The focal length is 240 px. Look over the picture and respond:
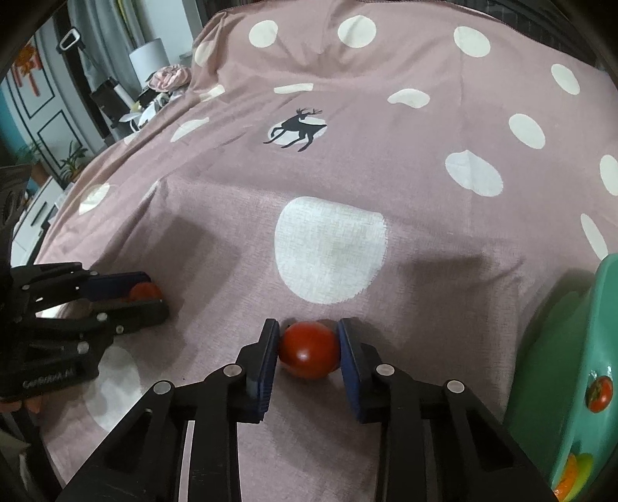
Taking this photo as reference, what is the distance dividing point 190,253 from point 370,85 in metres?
0.377

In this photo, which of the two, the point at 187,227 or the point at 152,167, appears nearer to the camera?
the point at 187,227

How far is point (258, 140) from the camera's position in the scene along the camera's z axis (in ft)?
0.771

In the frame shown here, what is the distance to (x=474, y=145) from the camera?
0.200 metres

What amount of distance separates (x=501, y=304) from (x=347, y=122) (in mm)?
249

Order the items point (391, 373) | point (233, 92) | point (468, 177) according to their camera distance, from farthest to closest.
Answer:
1. point (233, 92)
2. point (468, 177)
3. point (391, 373)

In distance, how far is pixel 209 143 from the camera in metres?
0.248

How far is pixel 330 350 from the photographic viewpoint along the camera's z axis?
10.1 cm

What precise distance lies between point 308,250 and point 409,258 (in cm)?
5.8

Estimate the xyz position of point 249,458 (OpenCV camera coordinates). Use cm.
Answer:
(-3.0, 10.2, 9.2)

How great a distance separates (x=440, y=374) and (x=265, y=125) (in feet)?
0.990

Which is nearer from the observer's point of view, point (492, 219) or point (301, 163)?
point (492, 219)

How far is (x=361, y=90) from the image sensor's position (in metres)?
0.308

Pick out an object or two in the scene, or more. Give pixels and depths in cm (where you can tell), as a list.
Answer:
- small tomato (598, 393)
- green bowl (559, 347)
- brighter red tomato (309, 349): 10.0 cm

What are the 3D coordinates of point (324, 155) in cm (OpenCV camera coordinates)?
(1.7, -10.3, 21.0)

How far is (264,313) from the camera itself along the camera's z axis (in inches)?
5.42

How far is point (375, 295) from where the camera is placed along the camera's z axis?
0.419 ft

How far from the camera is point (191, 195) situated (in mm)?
168
